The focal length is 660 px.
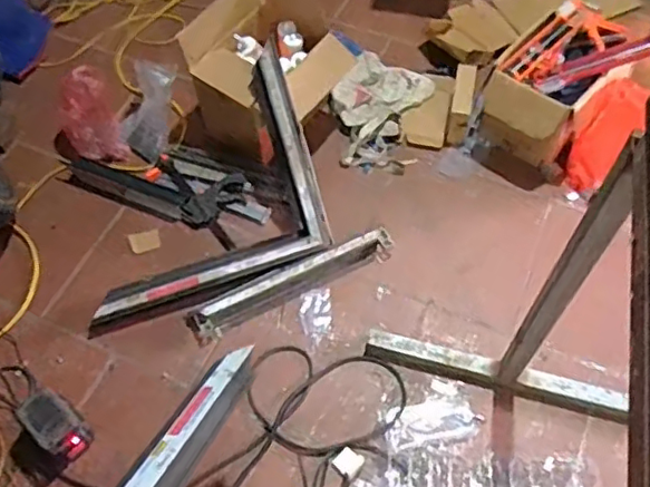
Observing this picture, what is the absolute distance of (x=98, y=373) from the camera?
146.7 centimetres

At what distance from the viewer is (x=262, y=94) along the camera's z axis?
1.553 meters

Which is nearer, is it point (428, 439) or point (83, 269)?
point (428, 439)

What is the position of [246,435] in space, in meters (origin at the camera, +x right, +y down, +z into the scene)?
(-0.159, 0.390, 1.370)

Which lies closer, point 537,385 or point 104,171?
point 537,385

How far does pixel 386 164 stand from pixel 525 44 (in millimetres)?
475

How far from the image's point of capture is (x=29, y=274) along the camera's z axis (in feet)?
5.194

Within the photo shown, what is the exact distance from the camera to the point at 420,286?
1.527 metres

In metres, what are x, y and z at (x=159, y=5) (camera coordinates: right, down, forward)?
(-0.546, -0.791, 2.126)

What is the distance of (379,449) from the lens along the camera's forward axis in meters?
1.364

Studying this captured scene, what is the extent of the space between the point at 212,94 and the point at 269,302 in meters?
0.593

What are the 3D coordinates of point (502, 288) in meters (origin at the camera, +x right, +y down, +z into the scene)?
(0.403, 0.100, 1.497)

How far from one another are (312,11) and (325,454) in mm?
1114

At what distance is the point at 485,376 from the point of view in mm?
1416

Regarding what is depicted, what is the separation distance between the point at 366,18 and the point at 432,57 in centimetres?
25.2

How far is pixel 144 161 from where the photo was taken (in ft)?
5.864

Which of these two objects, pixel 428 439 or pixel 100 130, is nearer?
pixel 428 439

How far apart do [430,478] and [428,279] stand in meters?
0.429

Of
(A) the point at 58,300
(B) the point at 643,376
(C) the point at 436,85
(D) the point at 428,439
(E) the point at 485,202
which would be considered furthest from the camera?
(C) the point at 436,85

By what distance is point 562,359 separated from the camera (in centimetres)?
140.6

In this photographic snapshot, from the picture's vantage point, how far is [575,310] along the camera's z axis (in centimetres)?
139.2

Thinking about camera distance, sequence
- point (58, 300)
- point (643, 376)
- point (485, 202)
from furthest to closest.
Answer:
point (485, 202) > point (58, 300) > point (643, 376)

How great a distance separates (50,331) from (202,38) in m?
0.782
